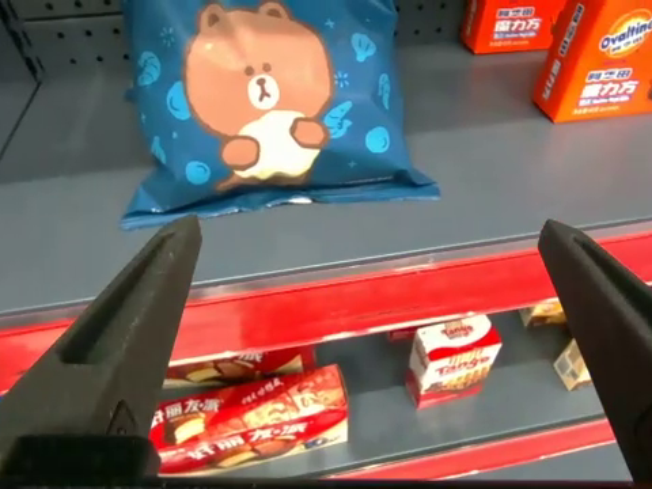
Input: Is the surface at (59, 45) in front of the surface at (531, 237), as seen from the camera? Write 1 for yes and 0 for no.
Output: 0
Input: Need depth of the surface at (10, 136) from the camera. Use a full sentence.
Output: From the lens, the surface at (10, 136) is about 37.4 cm away.
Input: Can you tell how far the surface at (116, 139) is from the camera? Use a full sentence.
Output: The surface at (116, 139) sits 36.6 cm from the camera.
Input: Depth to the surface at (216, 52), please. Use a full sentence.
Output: The surface at (216, 52) appears at a camera distance of 24.4 cm.
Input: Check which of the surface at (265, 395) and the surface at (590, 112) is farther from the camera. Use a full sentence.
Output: In terms of distance to the camera, between the surface at (265, 395) and the surface at (590, 112) the larger belongs to the surface at (265, 395).
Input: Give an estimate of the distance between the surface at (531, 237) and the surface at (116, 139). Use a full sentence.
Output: distance from the surface at (531, 237) to the surface at (116, 139) is roughly 32.6 cm
